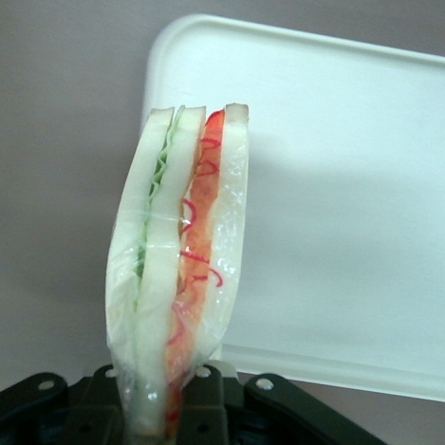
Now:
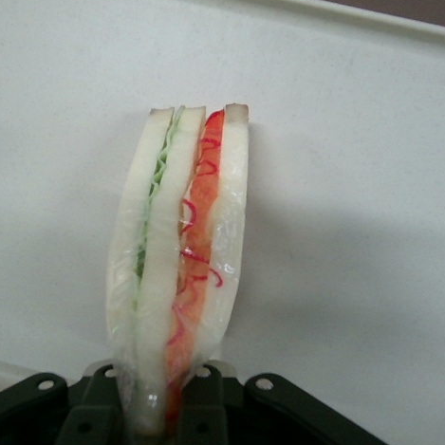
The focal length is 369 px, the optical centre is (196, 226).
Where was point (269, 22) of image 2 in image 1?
[438, 78]
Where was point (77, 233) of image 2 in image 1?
[272, 241]
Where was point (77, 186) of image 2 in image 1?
[276, 206]
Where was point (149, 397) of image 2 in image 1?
moved
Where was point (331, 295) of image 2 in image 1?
out of view
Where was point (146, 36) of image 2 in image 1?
[341, 92]
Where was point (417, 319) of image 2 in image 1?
out of view
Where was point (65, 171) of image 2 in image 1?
[268, 195]
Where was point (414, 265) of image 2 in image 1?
out of view
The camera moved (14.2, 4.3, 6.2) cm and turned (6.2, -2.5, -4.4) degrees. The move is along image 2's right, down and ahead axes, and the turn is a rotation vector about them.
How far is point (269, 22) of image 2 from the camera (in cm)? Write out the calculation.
Same point in image 1: (438, 78)
Lens distortion: small
Without the rotation = (438, 78) rotated by (-6.2, 2.5, 4.4) degrees = (462, 138)
Disparity in x = 462 − 269 = 193 px
Pixels from centre = 462 − 196 = 266 px
Depth = (focal length × move right − pixels from centre × move ahead) / disparity = (369 × 14.2 − 266 × 6.2) / 193 = (5239.8 − 1649.2) / 193 = 3590.6 / 193 = 18.6 cm
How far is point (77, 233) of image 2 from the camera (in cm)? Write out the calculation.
Same point in image 1: (272, 241)
Lens distortion: small
Without the rotation = (272, 241) rotated by (-6.2, 2.5, 4.4) degrees = (287, 288)
Disparity in x = 287 − 77 = 210 px
Pixels from centre = 287 − 196 = 91 px
Depth = (focal length × move right − pixels from centre × move ahead) / disparity = (369 × 14.2 − 91 × 6.2) / 210 = (5239.8 − 564.2) / 210 = 4675.6 / 210 = 22.3 cm
